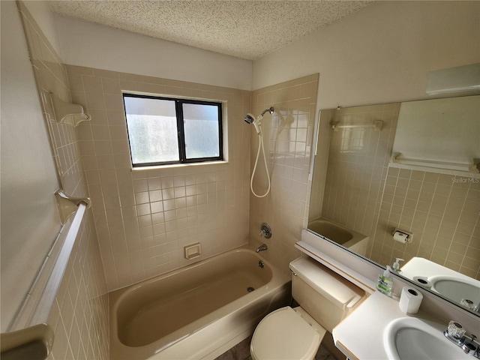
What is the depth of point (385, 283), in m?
1.101
